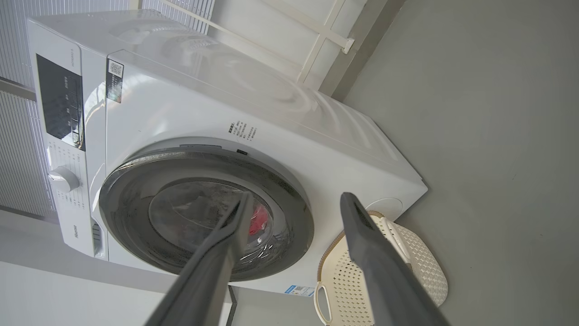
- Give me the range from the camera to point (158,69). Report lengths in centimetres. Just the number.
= 35.8
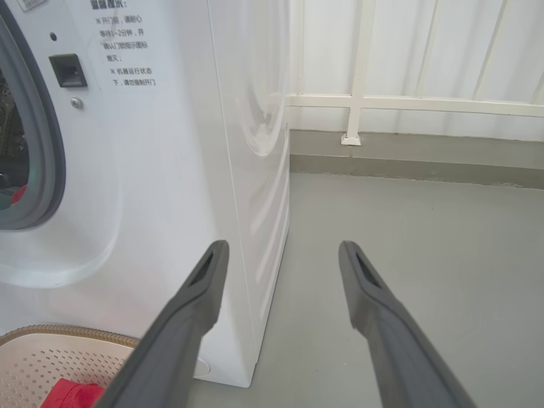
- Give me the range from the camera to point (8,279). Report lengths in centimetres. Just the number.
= 33.7
